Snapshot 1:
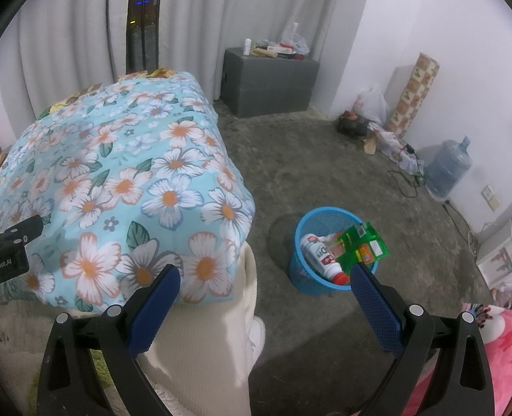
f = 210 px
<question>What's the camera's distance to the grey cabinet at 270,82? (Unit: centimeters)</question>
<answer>approx. 109.7 centimetres</answer>
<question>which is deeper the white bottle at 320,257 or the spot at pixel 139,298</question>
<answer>the white bottle at 320,257</answer>
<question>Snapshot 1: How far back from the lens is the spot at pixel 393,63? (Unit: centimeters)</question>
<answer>approx. 110.3 centimetres</answer>
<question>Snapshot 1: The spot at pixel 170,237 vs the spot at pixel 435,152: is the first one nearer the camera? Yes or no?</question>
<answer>yes</answer>
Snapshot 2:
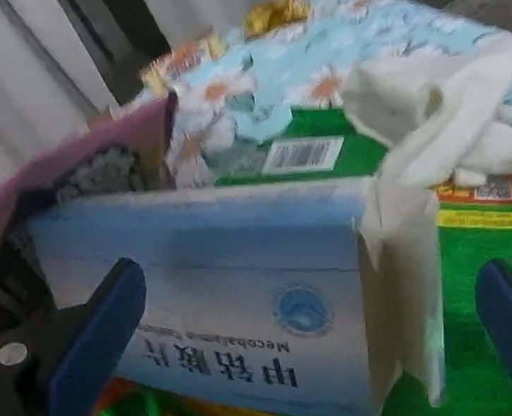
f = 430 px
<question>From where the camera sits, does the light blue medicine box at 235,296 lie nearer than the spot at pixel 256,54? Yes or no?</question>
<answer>yes</answer>
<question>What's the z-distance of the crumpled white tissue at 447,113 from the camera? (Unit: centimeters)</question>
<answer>approx. 14.9 centimetres</answer>
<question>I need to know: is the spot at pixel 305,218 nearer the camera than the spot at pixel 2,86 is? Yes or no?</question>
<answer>yes</answer>
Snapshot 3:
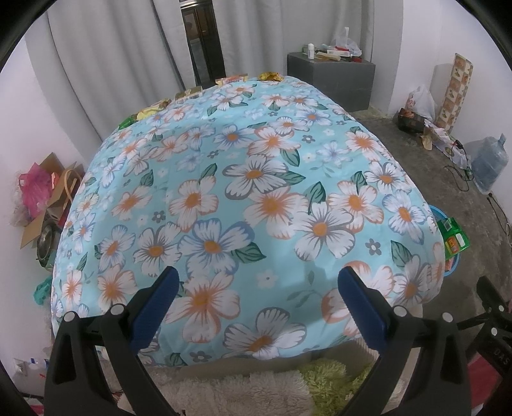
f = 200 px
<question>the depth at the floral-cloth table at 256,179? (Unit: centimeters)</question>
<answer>approx. 22.3 centimetres</answer>
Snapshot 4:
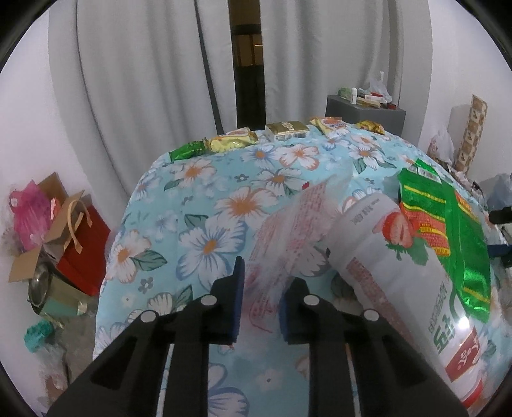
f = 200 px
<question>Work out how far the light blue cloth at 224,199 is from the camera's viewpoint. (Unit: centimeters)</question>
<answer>approx. 21.8 centimetres</answer>
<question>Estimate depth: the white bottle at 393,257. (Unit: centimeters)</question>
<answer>approx. 8.6 centimetres</answer>
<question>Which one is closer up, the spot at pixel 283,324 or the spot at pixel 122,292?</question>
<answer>the spot at pixel 283,324</answer>
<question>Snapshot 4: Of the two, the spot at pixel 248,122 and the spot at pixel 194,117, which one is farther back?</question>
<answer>the spot at pixel 248,122</answer>
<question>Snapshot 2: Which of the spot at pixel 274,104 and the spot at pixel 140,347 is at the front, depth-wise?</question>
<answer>the spot at pixel 140,347</answer>
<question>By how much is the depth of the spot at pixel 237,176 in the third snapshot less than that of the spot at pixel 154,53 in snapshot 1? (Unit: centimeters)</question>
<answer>61.5 centimetres</answer>
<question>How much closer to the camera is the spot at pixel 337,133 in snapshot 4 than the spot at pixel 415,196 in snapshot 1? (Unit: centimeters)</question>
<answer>65.5 centimetres</answer>
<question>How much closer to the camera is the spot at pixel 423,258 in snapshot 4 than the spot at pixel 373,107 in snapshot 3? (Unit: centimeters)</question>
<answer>111.7 centimetres</answer>
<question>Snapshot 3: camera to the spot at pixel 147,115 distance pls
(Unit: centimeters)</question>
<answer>approx. 40.0 centimetres</answer>
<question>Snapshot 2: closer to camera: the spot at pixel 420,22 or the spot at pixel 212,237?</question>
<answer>the spot at pixel 212,237</answer>
